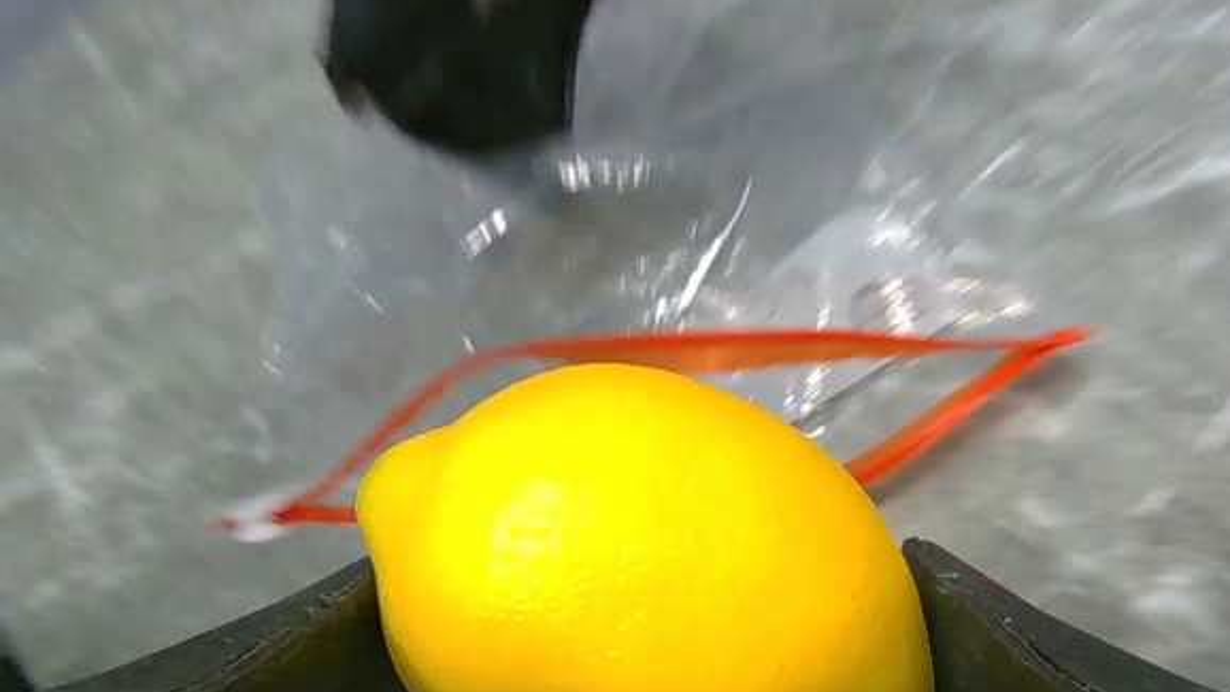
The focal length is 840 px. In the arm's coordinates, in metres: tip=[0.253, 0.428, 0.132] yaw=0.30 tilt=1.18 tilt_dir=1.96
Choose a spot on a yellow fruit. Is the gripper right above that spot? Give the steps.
Yellow fruit: pixel (650, 603)
Going straight down, the gripper lands at: (668, 559)
Offset right in the image: about 0.009 m, after correcting for the viewing angle (in raw pixels, the point is left of the landing spot)
Offset up in the image: about -0.013 m
Image right, in the arm's axes = (cos(yaw), sin(yaw)) = (cos(0.30), sin(0.30)) = (0.955, 0.296)
Image up, in the arm's axes = (-sin(yaw), cos(yaw)) = (-0.296, 0.955)
Move = offset right * image right + offset up * image up = 0.009 * (0.955, 0.296) + (-0.013) * (-0.296, 0.955) = (0.012, -0.010) m
Goal = tip + move = (0.253, 0.428) + (0.012, -0.010) = (0.265, 0.418) m
Length of the move = sqrt(0.012^2 + (-0.010)^2) = 0.016 m
Lined up (within 0.02 m)? 0.016 < 0.02, so yes
